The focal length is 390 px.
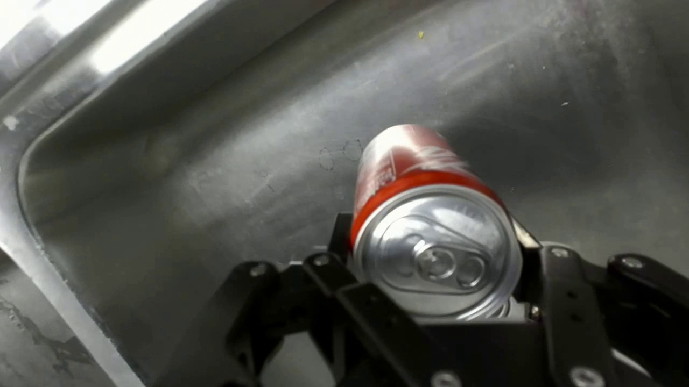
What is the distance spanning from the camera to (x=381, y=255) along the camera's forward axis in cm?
13.8

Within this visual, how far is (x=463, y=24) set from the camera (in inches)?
10.00

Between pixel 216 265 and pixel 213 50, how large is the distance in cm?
18.8

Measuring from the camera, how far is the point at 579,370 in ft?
0.237

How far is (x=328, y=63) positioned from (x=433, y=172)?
0.553ft

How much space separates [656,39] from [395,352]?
0.876ft

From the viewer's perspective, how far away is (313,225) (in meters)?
0.320

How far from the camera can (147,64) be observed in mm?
182

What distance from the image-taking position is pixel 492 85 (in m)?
0.262

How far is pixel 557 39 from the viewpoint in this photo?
24.7 centimetres

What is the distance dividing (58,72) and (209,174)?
145 mm

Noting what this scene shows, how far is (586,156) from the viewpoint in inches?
10.45

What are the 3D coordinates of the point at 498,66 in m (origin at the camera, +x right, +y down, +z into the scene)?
(0.099, -0.084, 0.258)

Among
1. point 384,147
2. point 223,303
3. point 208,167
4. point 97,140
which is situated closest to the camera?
point 223,303

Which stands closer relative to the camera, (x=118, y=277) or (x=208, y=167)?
(x=118, y=277)

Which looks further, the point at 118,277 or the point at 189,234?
the point at 189,234

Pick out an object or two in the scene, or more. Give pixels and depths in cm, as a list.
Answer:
- silvery lid (431, 285): 13.8 cm
- red can (431, 225): 13.5 cm

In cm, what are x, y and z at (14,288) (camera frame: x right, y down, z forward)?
(-33.4, 9.5, 39.7)
